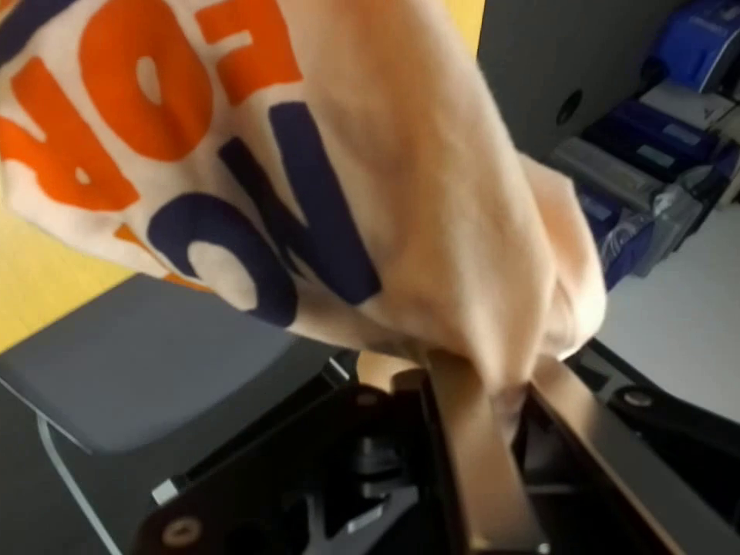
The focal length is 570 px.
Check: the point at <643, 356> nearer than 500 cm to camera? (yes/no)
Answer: Yes
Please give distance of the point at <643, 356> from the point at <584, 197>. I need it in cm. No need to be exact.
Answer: 91 cm
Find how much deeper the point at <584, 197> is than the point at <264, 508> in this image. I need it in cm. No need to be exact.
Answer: 295 cm
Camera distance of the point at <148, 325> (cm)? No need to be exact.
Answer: 78 cm
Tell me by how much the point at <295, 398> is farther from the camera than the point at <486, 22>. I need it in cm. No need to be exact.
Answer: 97 cm
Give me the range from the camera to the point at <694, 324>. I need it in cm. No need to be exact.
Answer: 314 cm
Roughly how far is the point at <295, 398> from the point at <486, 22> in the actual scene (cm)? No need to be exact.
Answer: 201 cm
